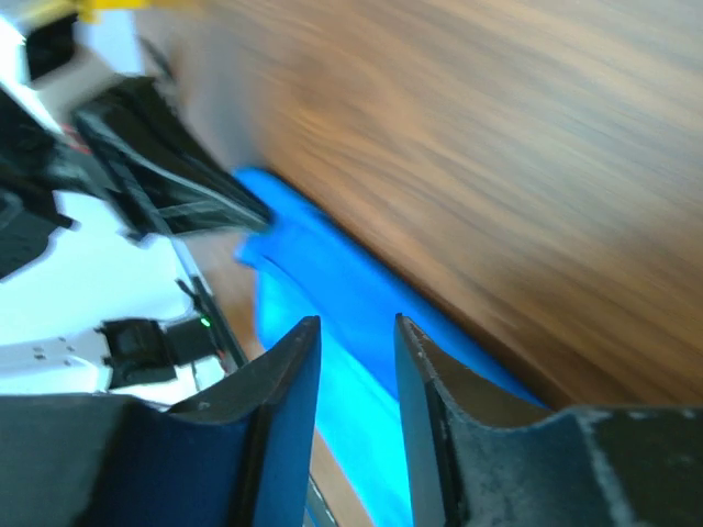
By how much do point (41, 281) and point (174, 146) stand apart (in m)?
0.647

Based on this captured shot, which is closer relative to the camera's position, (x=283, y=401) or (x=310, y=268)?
(x=283, y=401)

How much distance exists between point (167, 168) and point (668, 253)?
0.869ft

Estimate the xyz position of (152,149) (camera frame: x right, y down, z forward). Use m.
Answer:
(-0.130, -0.075, 0.267)

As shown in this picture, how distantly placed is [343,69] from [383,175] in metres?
0.049

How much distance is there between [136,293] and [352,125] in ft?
2.680

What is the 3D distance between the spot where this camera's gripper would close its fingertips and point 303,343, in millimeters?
39

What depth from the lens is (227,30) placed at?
0.279 metres

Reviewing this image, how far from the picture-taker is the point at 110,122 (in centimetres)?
25.4

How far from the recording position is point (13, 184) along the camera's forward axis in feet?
1.021

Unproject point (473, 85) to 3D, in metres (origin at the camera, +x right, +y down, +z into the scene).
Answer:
(0.033, -0.054, 0.126)

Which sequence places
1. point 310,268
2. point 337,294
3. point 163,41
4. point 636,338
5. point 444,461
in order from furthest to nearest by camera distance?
point 163,41 → point 310,268 → point 337,294 → point 636,338 → point 444,461

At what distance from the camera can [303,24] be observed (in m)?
0.197

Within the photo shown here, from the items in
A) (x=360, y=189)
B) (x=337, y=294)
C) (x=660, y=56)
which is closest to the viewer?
(x=660, y=56)

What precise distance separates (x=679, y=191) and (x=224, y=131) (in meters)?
0.328

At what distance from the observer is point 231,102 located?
12.38 inches

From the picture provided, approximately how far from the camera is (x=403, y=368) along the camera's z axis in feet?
0.395

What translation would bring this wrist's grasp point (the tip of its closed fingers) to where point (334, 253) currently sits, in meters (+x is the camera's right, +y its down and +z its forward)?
(-0.012, -0.027, 0.076)

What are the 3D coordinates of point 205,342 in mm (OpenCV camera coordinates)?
(-211, 98, 589)

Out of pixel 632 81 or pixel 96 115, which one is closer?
pixel 632 81

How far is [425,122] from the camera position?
14.8 centimetres

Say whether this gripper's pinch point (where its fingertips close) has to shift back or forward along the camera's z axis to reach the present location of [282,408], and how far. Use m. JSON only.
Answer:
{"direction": "back", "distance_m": 0.072}

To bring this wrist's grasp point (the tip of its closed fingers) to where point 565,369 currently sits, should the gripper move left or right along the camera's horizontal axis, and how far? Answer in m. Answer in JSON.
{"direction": "right", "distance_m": 0.062}

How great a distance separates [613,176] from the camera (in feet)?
0.326

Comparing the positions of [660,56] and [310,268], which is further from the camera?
[310,268]

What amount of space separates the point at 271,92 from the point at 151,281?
2.381 feet

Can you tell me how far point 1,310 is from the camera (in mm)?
736
